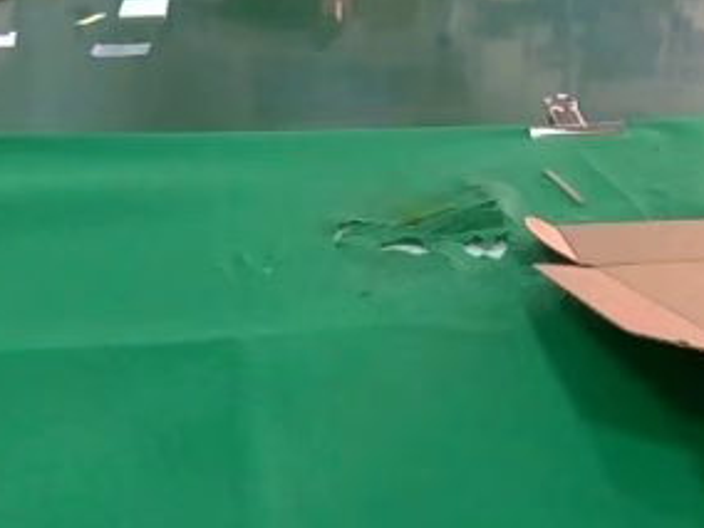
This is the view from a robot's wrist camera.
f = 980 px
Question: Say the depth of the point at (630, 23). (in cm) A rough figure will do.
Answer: 344 cm

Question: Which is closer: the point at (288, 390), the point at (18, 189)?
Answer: The point at (288, 390)

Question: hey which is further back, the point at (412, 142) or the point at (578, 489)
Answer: The point at (412, 142)

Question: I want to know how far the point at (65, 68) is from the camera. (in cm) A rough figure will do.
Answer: 305 cm

